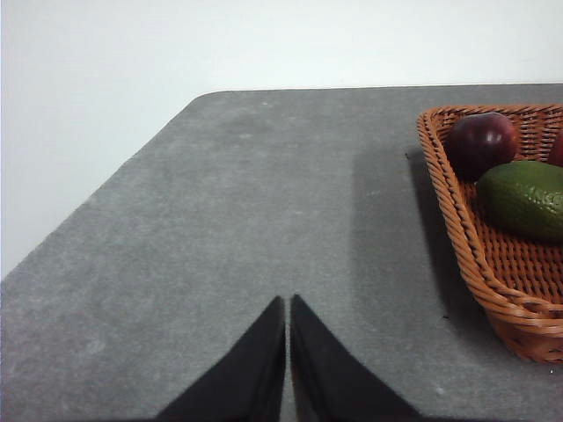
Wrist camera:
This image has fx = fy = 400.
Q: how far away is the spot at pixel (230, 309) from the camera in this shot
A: roughly 27.6 centimetres
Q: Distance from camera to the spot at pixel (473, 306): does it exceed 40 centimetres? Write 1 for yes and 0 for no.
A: 0
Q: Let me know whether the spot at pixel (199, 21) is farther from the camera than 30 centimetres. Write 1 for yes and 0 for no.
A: 1
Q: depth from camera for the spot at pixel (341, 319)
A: roughly 26.4 centimetres
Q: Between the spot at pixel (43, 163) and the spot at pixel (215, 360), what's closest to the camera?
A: the spot at pixel (215, 360)
